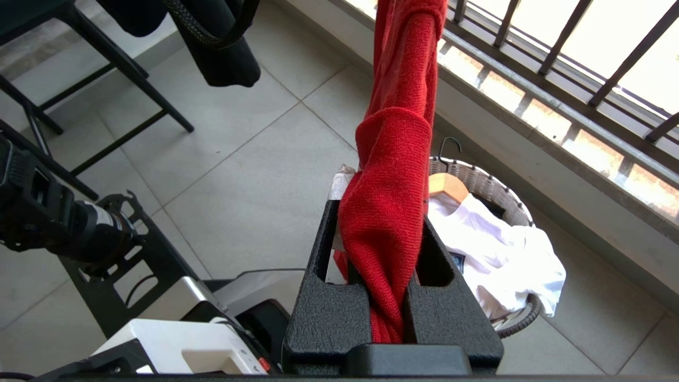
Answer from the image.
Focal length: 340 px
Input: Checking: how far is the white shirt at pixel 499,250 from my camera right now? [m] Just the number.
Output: 0.602
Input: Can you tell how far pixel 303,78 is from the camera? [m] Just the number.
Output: 1.250
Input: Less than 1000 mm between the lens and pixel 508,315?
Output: Yes.
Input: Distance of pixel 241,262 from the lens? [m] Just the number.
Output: 1.012
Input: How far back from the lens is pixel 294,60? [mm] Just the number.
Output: 1295
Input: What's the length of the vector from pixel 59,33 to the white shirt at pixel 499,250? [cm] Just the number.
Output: 149.2
